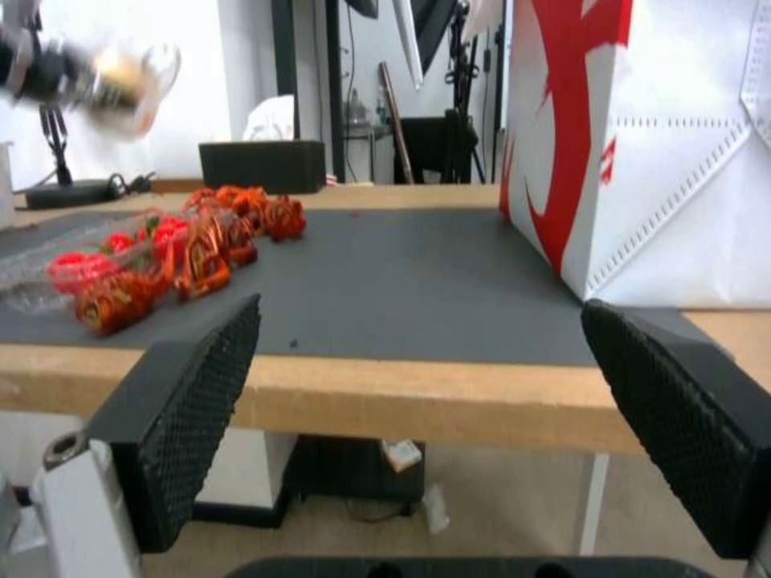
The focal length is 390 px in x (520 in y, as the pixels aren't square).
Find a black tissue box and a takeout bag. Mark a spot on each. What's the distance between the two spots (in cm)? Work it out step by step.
Black tissue box: at (287, 167), depth ≈ 76.2 cm
Takeout bag: at (635, 181), depth ≈ 25.6 cm
Difference in the image plane ≈ 37.7 cm
Depth difference = 76.2 - 25.6 = 50.6 cm
Total distance = sqrt(difference in the image plane^2 + depth difference^2) = sqrt(37.7^2 + 50.6^2) = 63.1 cm
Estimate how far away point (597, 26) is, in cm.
25.5
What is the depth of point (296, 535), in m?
1.113
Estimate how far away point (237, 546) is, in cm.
108.9
